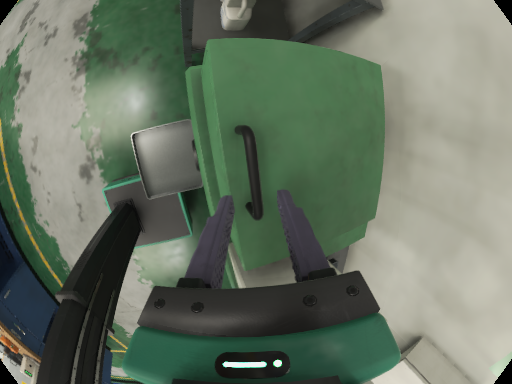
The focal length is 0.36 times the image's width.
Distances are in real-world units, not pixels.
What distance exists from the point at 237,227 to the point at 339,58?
303 mm

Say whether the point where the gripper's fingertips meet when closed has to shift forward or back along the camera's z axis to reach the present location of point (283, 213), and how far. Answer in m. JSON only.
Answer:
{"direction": "back", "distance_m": 0.041}

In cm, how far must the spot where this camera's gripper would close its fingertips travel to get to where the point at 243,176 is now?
7.0

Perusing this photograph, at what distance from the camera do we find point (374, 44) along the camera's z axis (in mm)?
392

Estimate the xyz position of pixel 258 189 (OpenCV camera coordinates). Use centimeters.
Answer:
(0.3, -0.3, 19.2)

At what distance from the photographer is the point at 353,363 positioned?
0.088ft

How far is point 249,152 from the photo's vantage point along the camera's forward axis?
0.176 meters

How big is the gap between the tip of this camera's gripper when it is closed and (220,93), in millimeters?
128

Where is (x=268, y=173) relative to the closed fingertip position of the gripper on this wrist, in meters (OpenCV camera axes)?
(0.017, -0.032, 0.072)

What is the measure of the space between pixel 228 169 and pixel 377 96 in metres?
0.303

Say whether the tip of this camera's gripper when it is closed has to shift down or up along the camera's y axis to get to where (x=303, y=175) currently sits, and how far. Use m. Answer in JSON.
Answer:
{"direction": "up", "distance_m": 0.032}

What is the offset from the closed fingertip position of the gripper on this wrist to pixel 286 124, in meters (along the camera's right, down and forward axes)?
(0.040, -0.095, 0.057)

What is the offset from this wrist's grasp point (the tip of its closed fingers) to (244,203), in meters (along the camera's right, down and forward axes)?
(-0.015, 0.007, 0.075)

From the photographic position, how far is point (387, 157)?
52.5 centimetres

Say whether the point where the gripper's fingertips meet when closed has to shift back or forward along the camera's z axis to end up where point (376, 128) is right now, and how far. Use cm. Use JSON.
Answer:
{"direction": "forward", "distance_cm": 11.3}

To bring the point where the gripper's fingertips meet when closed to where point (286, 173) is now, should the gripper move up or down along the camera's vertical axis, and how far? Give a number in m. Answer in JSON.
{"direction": "up", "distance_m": 0.033}

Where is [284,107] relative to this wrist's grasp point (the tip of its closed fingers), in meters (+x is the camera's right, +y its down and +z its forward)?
(0.037, -0.116, 0.048)

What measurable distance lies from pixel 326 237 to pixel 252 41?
339 mm

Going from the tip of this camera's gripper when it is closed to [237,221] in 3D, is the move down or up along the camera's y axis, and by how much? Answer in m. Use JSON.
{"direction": "down", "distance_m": 0.032}

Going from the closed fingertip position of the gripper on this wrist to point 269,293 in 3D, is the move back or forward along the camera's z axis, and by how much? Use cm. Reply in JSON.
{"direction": "back", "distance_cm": 11.3}
